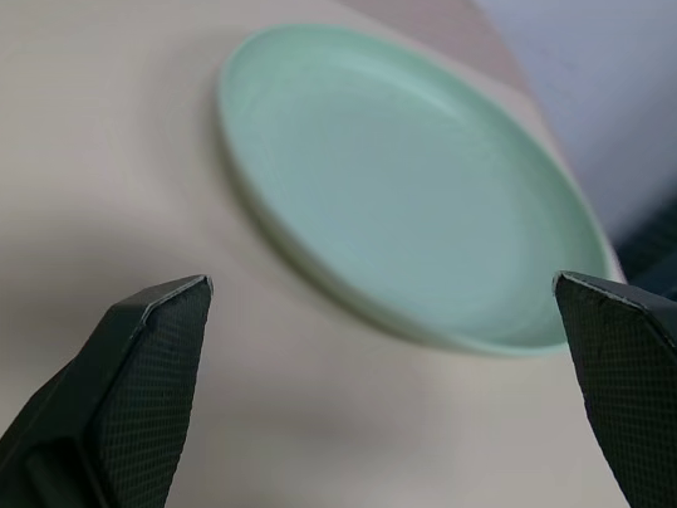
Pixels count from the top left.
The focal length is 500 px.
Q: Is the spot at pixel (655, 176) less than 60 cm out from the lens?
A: no
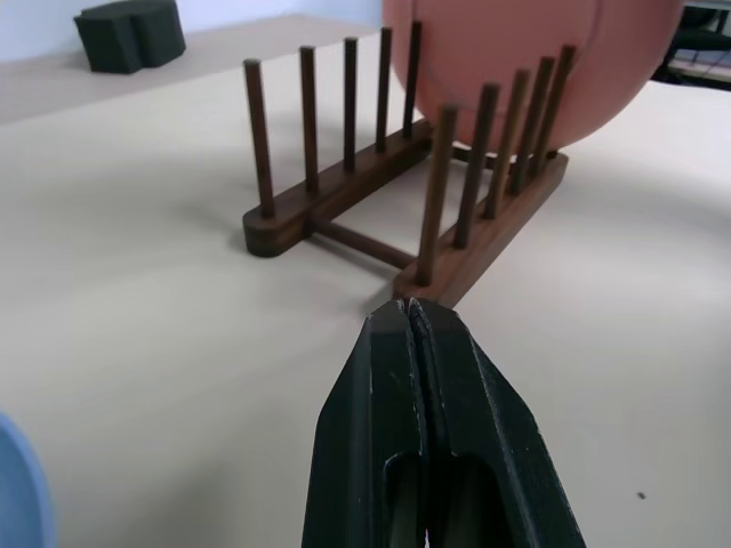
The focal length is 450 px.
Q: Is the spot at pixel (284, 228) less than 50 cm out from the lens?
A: yes
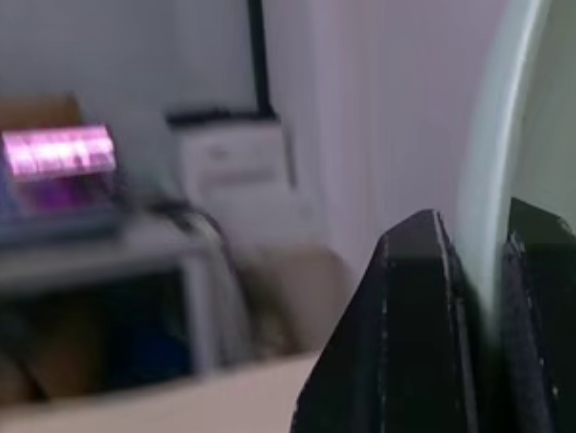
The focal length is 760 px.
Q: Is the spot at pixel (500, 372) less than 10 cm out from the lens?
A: yes
